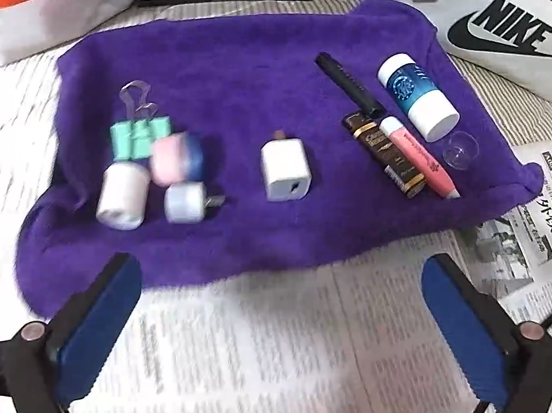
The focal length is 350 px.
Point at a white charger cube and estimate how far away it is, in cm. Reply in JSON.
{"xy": [284, 171], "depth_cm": 21.7}
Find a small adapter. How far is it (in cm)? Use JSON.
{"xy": [187, 202], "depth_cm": 20.2}
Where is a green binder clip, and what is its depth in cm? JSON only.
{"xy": [138, 137], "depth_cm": 23.4}
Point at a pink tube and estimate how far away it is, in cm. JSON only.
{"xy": [419, 160], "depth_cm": 25.0}
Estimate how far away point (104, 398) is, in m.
0.148
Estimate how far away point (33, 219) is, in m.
0.169
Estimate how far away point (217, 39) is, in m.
0.300
